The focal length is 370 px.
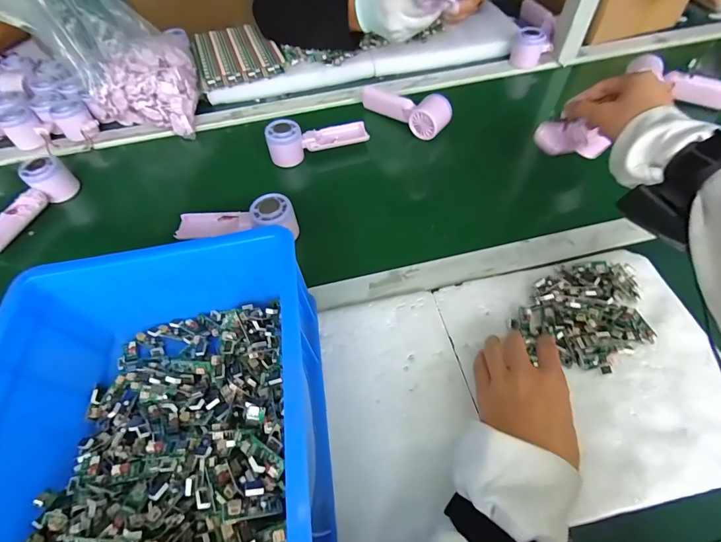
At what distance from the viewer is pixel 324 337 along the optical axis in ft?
1.354

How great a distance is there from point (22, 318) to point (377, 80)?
0.687m

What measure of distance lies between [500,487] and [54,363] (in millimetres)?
399

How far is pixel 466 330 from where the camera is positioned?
0.418 meters

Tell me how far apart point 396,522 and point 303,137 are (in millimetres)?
532

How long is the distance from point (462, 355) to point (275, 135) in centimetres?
42.6

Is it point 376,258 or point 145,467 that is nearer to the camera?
point 145,467

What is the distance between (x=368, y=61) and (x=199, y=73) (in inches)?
12.70

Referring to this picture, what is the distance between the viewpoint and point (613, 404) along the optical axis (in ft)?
1.189

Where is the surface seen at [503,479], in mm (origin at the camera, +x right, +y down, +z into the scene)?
(97, 142, 250)

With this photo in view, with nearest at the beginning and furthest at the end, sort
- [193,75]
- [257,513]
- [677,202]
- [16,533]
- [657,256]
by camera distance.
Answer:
[257,513] < [16,533] < [677,202] < [657,256] < [193,75]

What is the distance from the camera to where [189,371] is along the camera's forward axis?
0.373 meters

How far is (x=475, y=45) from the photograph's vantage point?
74.3cm

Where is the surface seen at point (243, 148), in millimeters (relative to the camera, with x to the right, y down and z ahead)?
(-255, -268, 803)

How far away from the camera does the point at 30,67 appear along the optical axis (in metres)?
0.731

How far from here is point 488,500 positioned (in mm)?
253

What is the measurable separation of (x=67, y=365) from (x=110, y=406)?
0.193 feet

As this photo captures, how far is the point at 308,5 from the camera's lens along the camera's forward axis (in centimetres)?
73.0

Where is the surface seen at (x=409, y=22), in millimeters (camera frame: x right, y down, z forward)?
(78, -396, 584)

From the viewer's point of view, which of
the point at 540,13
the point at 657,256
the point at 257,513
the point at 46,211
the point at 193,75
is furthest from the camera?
the point at 540,13

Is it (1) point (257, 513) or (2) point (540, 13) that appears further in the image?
(2) point (540, 13)

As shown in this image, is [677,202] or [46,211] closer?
[677,202]

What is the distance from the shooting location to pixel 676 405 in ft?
1.182
